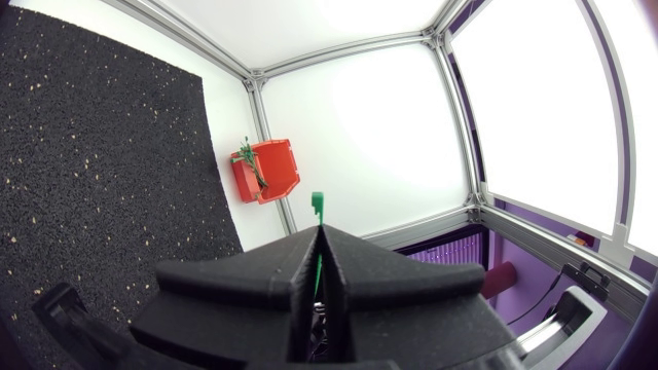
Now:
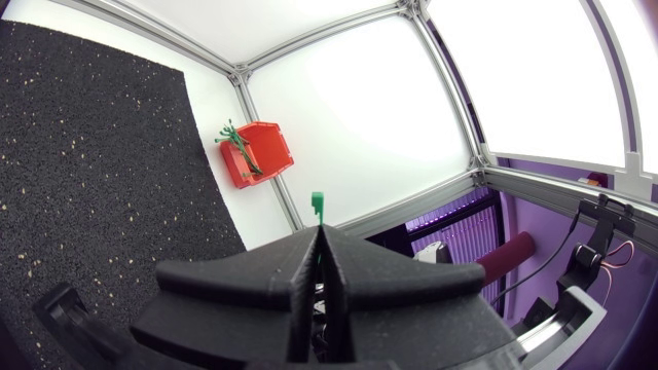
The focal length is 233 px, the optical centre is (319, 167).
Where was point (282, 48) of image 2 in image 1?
[301, 60]
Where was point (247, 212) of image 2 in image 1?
[251, 228]
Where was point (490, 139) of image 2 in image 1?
[491, 179]
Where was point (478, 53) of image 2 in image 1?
[495, 98]
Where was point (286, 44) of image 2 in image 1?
[306, 57]
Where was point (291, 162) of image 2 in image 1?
[297, 180]
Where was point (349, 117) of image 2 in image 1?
[358, 140]
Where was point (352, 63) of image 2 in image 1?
[369, 85]
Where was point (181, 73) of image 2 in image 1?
[200, 79]
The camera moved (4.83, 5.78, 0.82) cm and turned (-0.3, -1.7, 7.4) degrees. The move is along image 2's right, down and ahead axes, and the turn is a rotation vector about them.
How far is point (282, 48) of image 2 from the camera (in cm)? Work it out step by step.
In image 1: (301, 60)
Lens distortion: too large to triangulate
Depth by eye ≈ 79.8 cm
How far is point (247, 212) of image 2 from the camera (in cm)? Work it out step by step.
In image 1: (251, 228)
Lens distortion: small
Corrected for the turn = (251, 228) rotated by (0.3, 1.7, -7.4) degrees = (267, 234)
Parallax in y = 234 - 212 = 22 px
Pixels from centre = 234 - 167 = 67 px
Depth = (focal length × move down - pixels from centre × move ahead) / parallax = (233 × 5.78 - 67 × 0.82) / 22 = (1346.74 - 54.94) / 22 = 1291.8 / 22 = 58.7 cm
